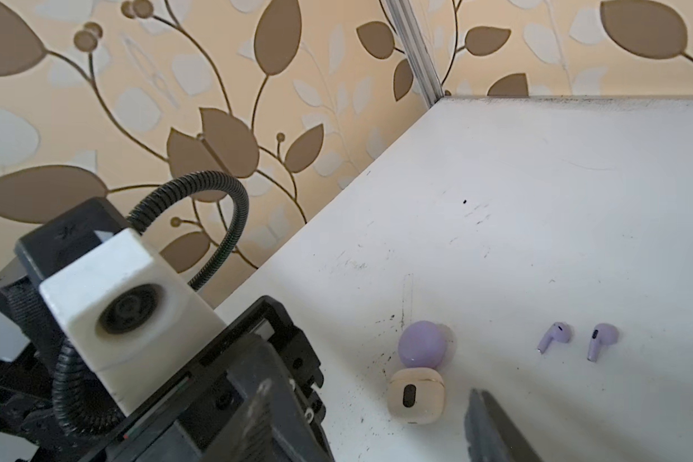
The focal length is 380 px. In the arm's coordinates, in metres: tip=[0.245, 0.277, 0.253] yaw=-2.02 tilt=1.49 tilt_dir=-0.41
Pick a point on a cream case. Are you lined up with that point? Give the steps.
Cream case: pixel (416, 394)
Going straight down, the gripper lands: below the image
Offset right in the image ≈ -0.055 m
Offset up in the image ≈ 0.146 m
Image right, in the arm's axes = (cos(yaw), sin(yaw)) = (cos(-2.02), sin(-2.02)) = (-0.434, -0.901)
Image up, in the arm's axes = (-sin(yaw), cos(yaw)) = (0.901, -0.434)
Move = offset right × image right + offset up × image up = -0.055 × (-0.434, -0.901) + 0.146 × (0.901, -0.434) = (0.155, -0.014) m
Target = tip + move = (0.245, 0.277) + (0.155, -0.014) = (0.400, 0.263) m
Distance to move = √(0.155² + (-0.014)²) = 0.156 m
Lined up (within 0.02 m)? 0.156 ≥ 0.02, so no
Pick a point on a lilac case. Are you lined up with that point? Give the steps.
Lilac case: pixel (422, 343)
Going straight down, the gripper lands: below the image
Offset right in the image ≈ -0.044 m
Offset up in the image ≈ 0.194 m
Image right, in the arm's axes = (cos(yaw), sin(yaw)) = (cos(-2.02), sin(-2.02)) = (-0.434, -0.901)
Image up, in the arm's axes = (-sin(yaw), cos(yaw)) = (0.901, -0.434)
Move = offset right × image right + offset up × image up = -0.044 × (-0.434, -0.901) + 0.194 × (0.901, -0.434) = (0.194, -0.045) m
Target = tip + move = (0.245, 0.277) + (0.194, -0.045) = (0.439, 0.232) m
Distance to move = √(0.194² + (-0.045)²) = 0.199 m
Lined up (within 0.02 m)? 0.199 ≥ 0.02, so no
